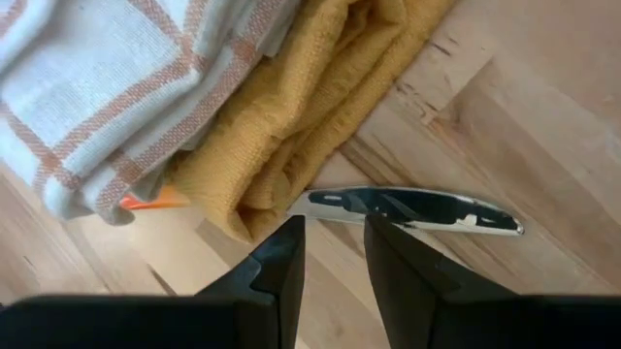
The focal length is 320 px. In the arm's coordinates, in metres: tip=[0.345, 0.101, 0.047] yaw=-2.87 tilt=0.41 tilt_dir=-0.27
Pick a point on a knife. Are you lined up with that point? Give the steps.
Knife: at (408, 209)
Spot straight below the gripper: (367, 198)
Offset right in the picture ≈ 0.020 m
Offset up in the picture ≈ -0.003 m
Picture right, in the arm's axes = (cos(yaw), sin(yaw)) = (cos(-2.87), sin(-2.87)) = (-0.963, -0.268)
Picture up, in the arm's axes = (-sin(yaw), cos(yaw)) = (0.268, -0.963)
Move = offset right × picture right + offset up × picture up = 0.020 × (-0.963, -0.268) + (-0.003) × (0.268, -0.963) = (-0.020, -0.002) m
Goal = tip + move = (0.345, 0.101) + (-0.020, -0.002) = (0.325, 0.099) m
Distance to move = √((-0.020)² + (-0.002)²) = 0.02010 m
Lined up (within 0.02 m)? 0.02010 ≥ 0.02, so no
